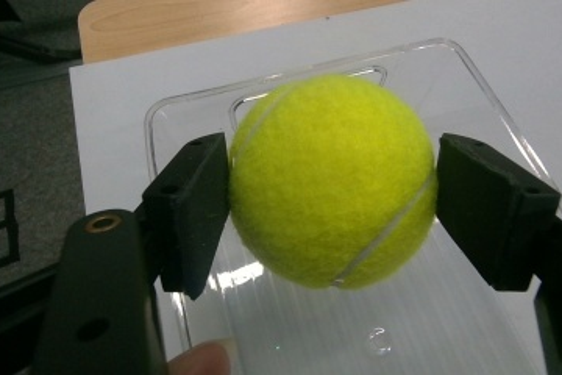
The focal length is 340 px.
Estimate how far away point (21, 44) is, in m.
0.93
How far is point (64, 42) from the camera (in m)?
1.08
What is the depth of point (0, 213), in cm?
83.0
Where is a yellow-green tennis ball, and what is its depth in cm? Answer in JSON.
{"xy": [334, 182], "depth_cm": 8.5}
